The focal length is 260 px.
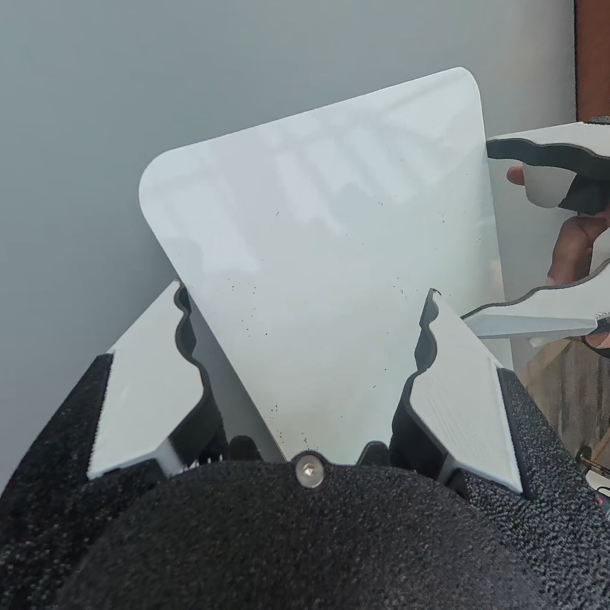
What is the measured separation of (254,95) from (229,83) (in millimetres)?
17

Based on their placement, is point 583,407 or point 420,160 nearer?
point 420,160

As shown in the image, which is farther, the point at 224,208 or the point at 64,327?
the point at 64,327

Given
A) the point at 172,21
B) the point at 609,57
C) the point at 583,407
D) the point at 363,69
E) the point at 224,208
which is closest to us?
the point at 224,208

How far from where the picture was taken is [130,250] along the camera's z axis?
160 mm

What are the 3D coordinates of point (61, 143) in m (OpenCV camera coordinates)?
(-0.131, -0.087, 0.139)

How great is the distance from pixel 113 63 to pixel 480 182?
249 millimetres

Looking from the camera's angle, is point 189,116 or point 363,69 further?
point 363,69

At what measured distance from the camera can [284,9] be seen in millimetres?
175

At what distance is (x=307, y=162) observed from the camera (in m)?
0.14

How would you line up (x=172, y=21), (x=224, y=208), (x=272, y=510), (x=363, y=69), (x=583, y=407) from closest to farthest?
(x=272, y=510), (x=224, y=208), (x=172, y=21), (x=363, y=69), (x=583, y=407)

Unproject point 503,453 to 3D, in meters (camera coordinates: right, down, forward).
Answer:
(0.046, 0.034, 0.059)

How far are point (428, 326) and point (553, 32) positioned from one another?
0.45m

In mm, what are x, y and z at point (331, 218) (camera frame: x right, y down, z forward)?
(15, -50, 147)

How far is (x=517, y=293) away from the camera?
1.160ft

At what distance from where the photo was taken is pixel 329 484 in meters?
0.05

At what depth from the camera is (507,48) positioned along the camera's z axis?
0.889 feet

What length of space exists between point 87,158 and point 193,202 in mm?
83

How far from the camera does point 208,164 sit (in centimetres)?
11.8

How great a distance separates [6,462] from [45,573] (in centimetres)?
17.5

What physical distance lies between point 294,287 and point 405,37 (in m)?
0.25

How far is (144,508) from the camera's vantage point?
0.152 ft

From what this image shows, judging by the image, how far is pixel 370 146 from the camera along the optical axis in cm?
15.2
